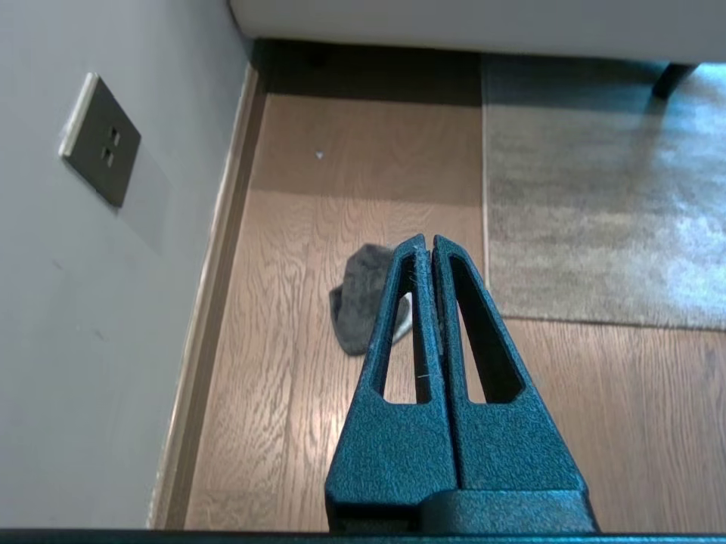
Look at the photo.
Which is more close to camera, the point at 378,25 or the point at 408,68?
Answer: point at 378,25
Tell me the distance between the camera and the point at 446,201. [millimeters] Leave out the unit.
Answer: 830
Who's farther from the camera here, the point at 48,173 or the point at 725,196?
Answer: point at 725,196
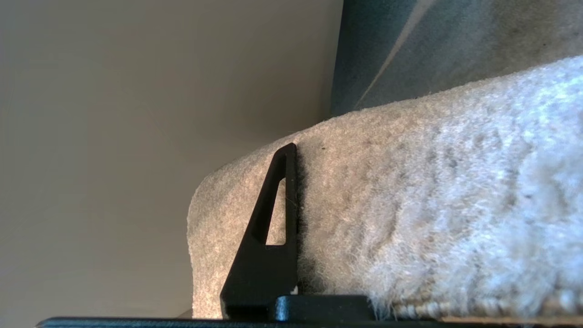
Which is more close to camera, the point at 101,57 or the point at 182,97?
Answer: point at 101,57
Tell me the distance between the camera and the point at 149,93. [millimeters] Leave out the unit.
Answer: 221
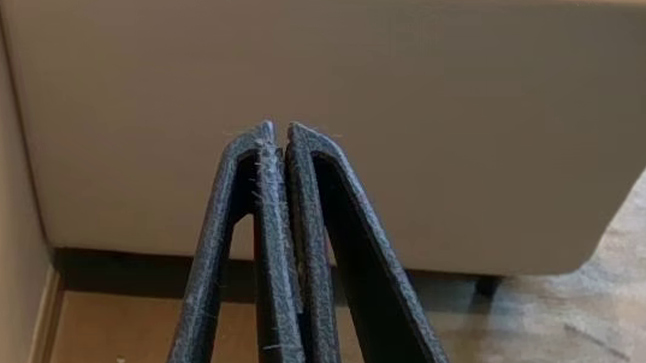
Which is more close to camera, the point at 81,137 or the point at 112,353?
Answer: point at 81,137
Tell me the distance between the camera and the point at 586,136. [millimeters] Leave out the unit.
Answer: 1063
